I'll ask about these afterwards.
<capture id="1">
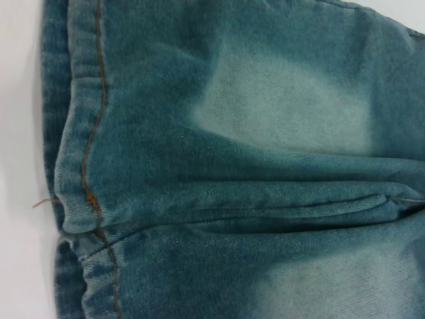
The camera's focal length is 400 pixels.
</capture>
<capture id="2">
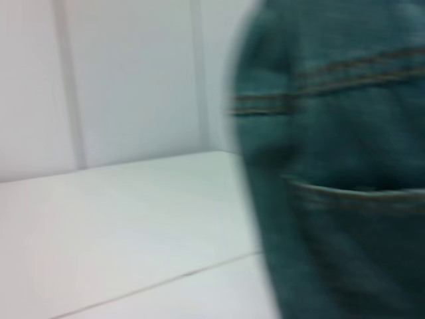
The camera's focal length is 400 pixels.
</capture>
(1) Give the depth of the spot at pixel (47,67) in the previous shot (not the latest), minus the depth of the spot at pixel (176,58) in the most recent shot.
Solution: -79.1 centimeters.
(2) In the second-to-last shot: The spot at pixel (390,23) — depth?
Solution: Around 36.4 centimeters.
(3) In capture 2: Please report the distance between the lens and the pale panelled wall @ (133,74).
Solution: Around 94.0 centimeters.
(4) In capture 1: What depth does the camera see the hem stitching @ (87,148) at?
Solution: Around 18.6 centimeters.
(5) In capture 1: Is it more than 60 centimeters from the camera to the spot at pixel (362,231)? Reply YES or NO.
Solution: NO.
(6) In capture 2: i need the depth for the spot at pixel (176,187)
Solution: Around 75.3 centimeters.
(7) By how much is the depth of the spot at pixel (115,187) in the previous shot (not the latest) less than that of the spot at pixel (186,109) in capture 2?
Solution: 86.4 centimeters.
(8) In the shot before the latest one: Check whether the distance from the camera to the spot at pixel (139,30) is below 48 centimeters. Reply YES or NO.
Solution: YES.
